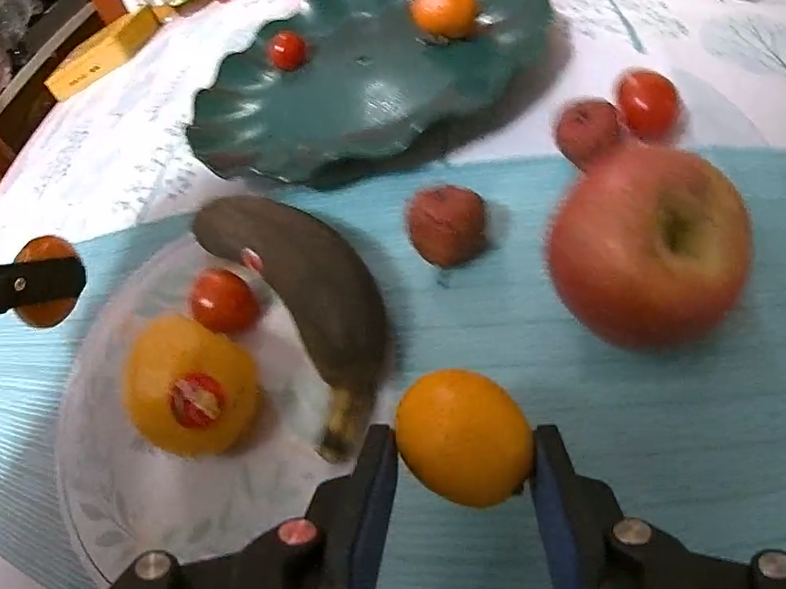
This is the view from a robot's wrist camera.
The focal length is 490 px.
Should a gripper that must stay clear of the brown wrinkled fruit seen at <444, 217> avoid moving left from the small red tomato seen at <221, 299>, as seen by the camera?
no
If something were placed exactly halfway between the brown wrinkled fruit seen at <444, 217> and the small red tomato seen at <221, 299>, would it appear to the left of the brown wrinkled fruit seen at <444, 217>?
yes
